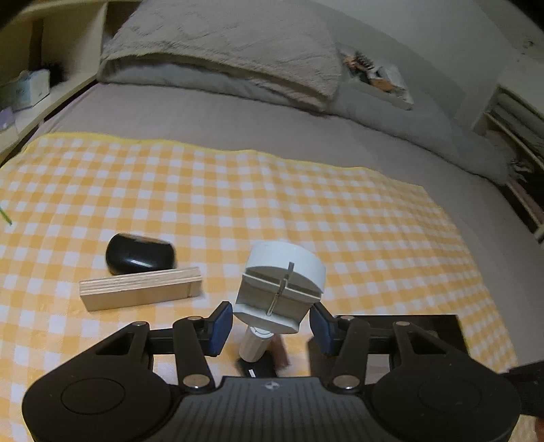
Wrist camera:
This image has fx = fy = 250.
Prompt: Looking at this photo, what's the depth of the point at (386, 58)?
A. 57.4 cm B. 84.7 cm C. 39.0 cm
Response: B

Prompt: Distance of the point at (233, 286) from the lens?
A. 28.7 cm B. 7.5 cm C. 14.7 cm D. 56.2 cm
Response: A

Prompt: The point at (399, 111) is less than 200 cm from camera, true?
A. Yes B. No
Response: A

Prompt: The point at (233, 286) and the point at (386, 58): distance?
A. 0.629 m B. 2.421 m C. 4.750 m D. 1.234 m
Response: D

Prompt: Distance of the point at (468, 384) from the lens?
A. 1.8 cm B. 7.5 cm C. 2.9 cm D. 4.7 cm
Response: D

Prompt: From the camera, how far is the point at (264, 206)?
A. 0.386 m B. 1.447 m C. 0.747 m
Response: A

